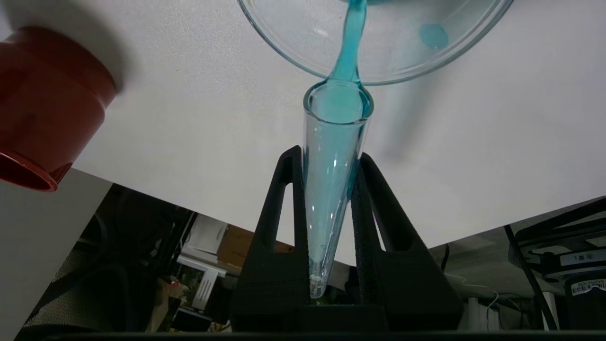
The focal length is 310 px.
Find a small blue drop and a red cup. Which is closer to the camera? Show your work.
Small blue drop: at (432, 33), depth ≈ 14.4 cm
Red cup: at (57, 86), depth ≈ 19.7 cm
Comparison: 14.4 < 19.7
Closer: small blue drop
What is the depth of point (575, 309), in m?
0.274
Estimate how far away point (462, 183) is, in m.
0.236
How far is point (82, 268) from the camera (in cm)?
107.2
